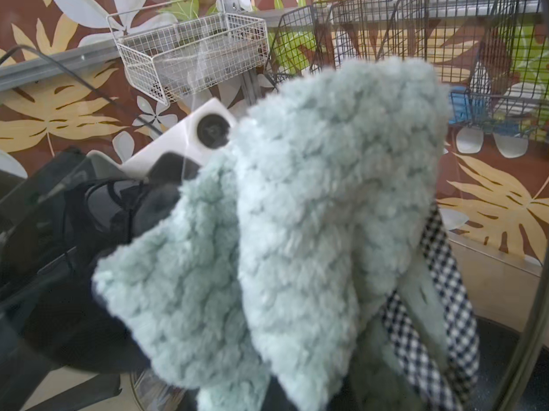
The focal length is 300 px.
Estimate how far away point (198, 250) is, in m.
0.072
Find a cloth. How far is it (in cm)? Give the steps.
Position in the image: (246, 291)
Opposite edges: (172, 383), (449, 105)
Size in pixels = √((449 − 172)² + (383 − 105)²) = 392 px
True size ≈ 9.1 cm
Depth = focal length × true size ÷ size in pixels = 300 × 9.1 ÷ 392 = 7.0 cm
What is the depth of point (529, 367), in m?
0.115
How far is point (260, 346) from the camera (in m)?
0.068
